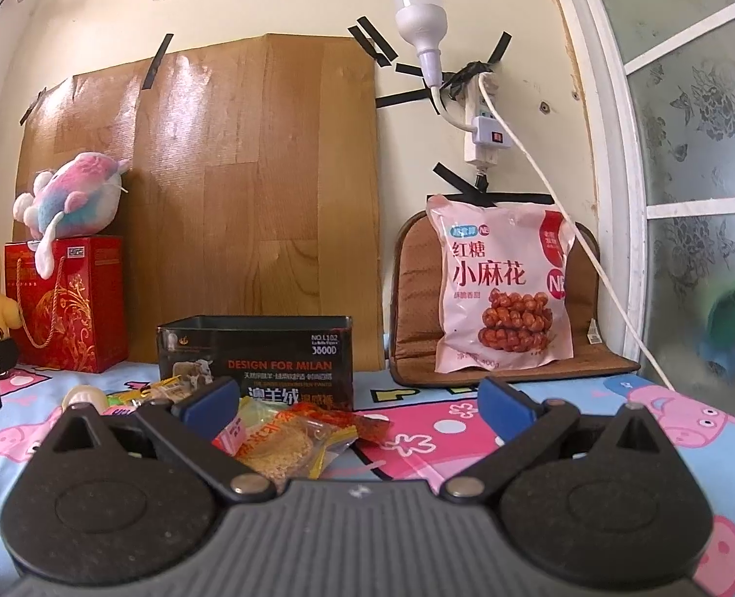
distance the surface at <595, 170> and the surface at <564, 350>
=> 34.9 centimeters
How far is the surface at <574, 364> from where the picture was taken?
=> 44.0 centimeters
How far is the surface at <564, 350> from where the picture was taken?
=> 47.8 centimeters
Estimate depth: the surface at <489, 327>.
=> 45.0 centimeters
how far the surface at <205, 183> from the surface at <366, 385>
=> 38.0 centimeters
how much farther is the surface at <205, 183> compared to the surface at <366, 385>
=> 6.9 centimeters
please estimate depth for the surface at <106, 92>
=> 46.2 centimeters
